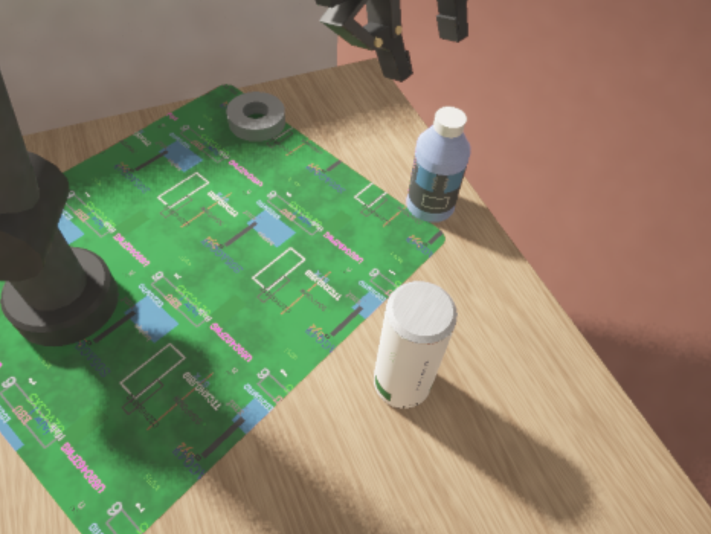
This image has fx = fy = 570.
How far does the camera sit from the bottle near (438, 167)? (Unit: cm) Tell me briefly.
Its depth is about 56.9 centimeters.

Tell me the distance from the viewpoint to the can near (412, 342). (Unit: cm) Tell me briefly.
40.9 centimeters.

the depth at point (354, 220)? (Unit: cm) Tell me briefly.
Maybe 63.6 centimeters.

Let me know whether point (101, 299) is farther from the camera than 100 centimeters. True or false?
False

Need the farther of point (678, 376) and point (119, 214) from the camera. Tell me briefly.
My answer is point (678, 376).

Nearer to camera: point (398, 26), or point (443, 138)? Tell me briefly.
That would be point (398, 26).

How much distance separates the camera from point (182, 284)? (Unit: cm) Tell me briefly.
Roughly 57.8 centimeters.

